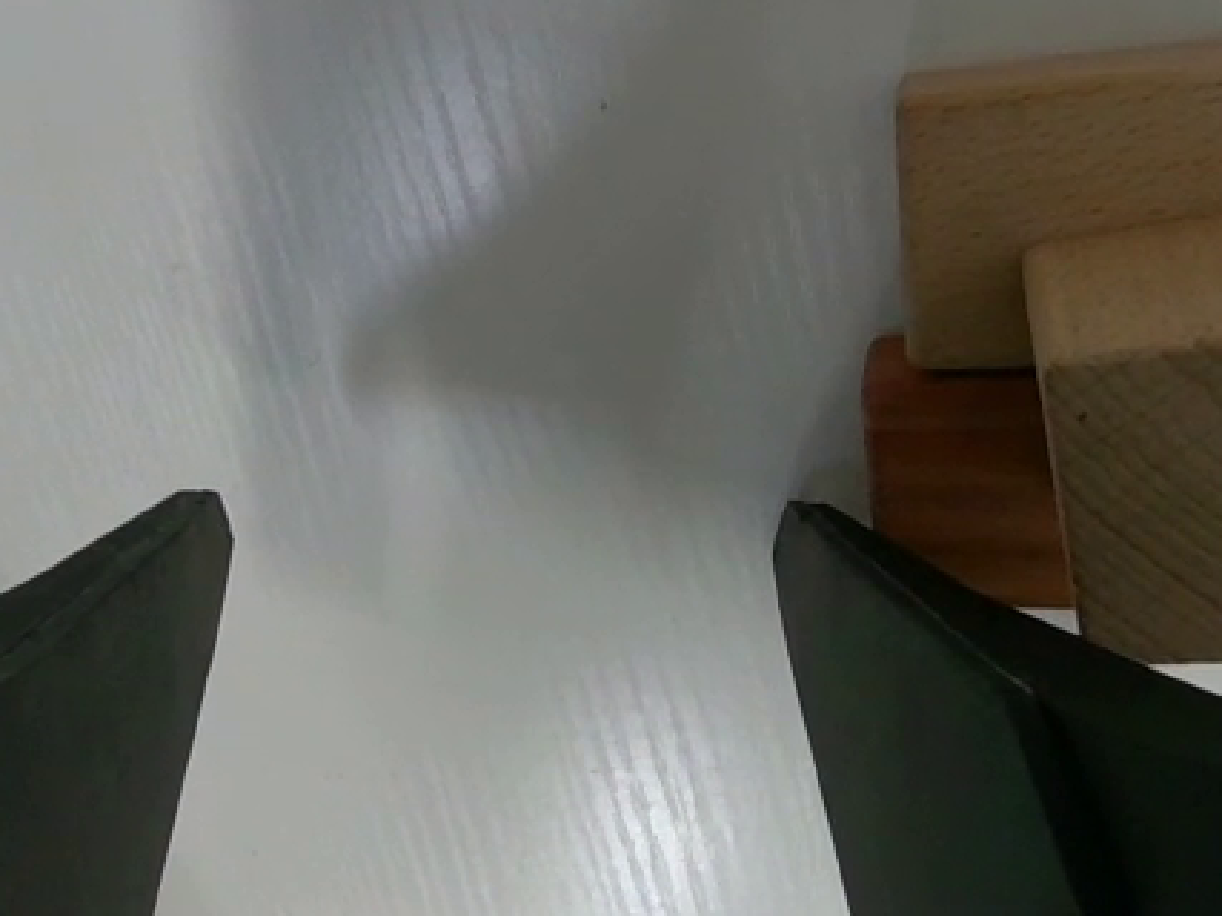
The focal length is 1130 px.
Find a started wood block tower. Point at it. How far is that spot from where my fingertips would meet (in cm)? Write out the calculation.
Where the fingertips would meet: pixel (491, 532), depth ≈ 14.9 cm
Started wood block tower: pixel (1194, 270), depth ≈ 9.6 cm
Ahead = object depth - fingertip depth = 9.6 - 14.9 = -5.3 cm
Right of the fingertips ≈ 6.1 cm
Down from the fingertips ≈ -3.0 cm
Distance = sqrt(ahead^2 + right^2 + down^2) = sqrt((-5.3)^2 + 6.1^2 + (-3.0)^2) = 8.6 cm
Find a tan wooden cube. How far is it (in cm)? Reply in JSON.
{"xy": [1220, 356], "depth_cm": 8.5}
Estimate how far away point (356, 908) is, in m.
0.217
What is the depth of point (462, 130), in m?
0.143
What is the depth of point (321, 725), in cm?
19.8
